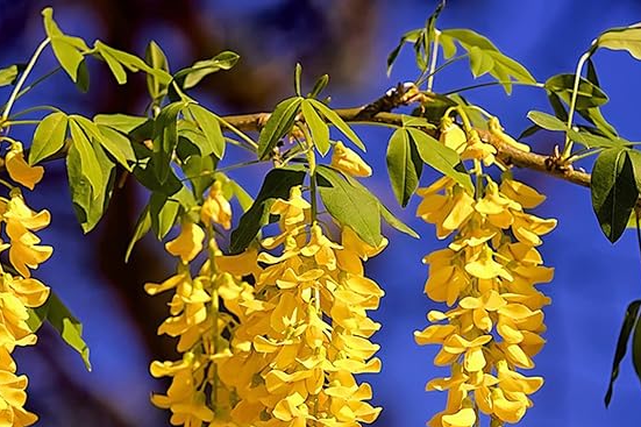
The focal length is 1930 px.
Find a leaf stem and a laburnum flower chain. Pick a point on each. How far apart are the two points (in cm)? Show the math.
Leaf stem: pixel (575, 99), depth ≈ 82.1 cm
Laburnum flower chain: pixel (482, 342), depth ≈ 75.9 cm
Difference in the image plane ≈ 11.5 cm
Depth difference = 82.1 - 75.9 = 6.2 cm
Total distance = sqrt(difference in the image plane^2 + depth difference^2) = sqrt(11.5^2 + 6.2^2) = 13.1 cm
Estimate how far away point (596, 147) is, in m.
0.778
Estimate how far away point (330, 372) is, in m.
0.757
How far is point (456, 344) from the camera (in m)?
0.759
